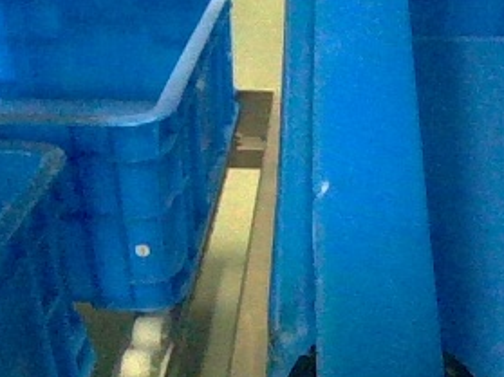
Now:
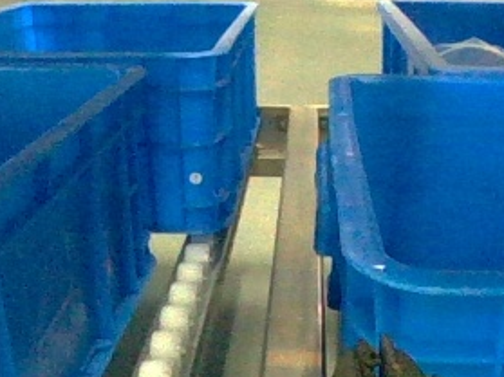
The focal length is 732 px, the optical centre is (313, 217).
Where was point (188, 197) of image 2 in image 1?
[135, 271]
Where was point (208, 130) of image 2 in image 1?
[154, 202]
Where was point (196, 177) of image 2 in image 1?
[142, 250]
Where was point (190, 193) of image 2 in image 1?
[137, 267]
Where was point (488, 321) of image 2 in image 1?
out of view
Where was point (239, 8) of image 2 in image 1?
out of view
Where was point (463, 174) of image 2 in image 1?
hidden
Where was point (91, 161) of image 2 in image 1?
out of view
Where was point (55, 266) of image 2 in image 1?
out of view
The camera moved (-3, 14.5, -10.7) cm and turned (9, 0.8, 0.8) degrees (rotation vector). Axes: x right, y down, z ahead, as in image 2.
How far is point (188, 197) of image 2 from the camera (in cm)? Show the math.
Match in image 1: (135, 271)
Lens distortion: small
Without the rotation = (135, 271) rotated by (-9, -0.8, -0.8) degrees = (121, 392)
Parallax in y = 392 − 197 = 195 px
Pixels from centre = 392 − 217 = 175 px
Depth = (focal length × move down − pixels from centre × move ahead) / parallax = (732 × 14.5 − 175 × (-10.7)) / 195 = (10614 − (-1872.5)) / 195 = 12486.5 / 195 = 64.0 cm
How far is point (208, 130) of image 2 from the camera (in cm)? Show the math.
Match in image 1: (154, 202)
Lens distortion: small
Without the rotation = (154, 202) rotated by (-9, -0.8, -0.8) degrees = (142, 320)
Parallax in y = 320 − 130 = 190 px
Pixels from centre = 320 − 217 = 103 px
Depth = (focal length × move down − pixels from centre × move ahead) / parallax = (732 × 14.5 − 103 × (-10.7)) / 190 = (10614 − (-1102.1)) / 190 = 11716.1 / 190 = 61.7 cm
